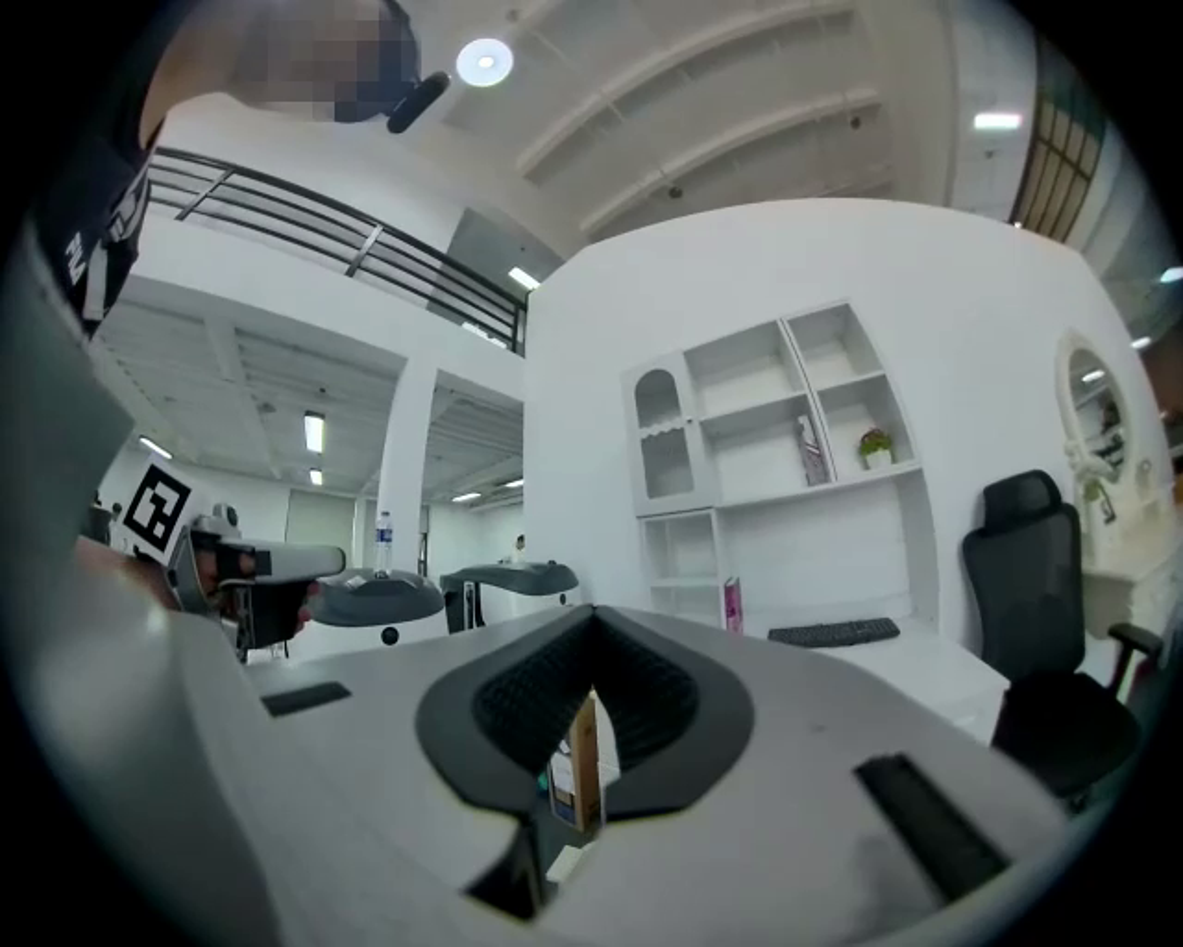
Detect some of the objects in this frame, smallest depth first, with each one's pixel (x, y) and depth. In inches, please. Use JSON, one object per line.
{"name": "pink box", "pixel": [732, 587], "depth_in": 32.4}
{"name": "clear plastic bottle", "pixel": [383, 526], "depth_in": 35.2}
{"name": "white shelf", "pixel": [751, 417], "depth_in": 38.4}
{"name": "white shelf", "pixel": [666, 457], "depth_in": 41.7}
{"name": "white shelf", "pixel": [747, 461], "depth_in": 43.6}
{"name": "white shelf", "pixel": [701, 603], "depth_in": 44.2}
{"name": "white shelf", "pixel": [755, 365], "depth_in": 45.0}
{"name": "white shelf", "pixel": [657, 402], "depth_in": 46.0}

